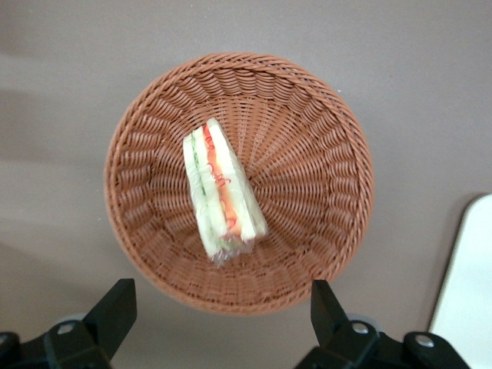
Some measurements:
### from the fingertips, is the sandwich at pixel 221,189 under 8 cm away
No.

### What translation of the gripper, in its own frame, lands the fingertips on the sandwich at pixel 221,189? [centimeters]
Left by 1 cm, then up by 3 cm, then forward by 12 cm.

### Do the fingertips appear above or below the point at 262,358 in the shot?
Above.

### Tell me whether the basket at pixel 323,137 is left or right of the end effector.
Right.

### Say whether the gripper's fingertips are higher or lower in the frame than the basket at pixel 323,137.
Lower.

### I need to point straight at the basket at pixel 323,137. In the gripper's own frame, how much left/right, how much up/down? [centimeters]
Right by 10 cm, then up by 8 cm.

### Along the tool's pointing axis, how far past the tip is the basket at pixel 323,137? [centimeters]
20 cm.

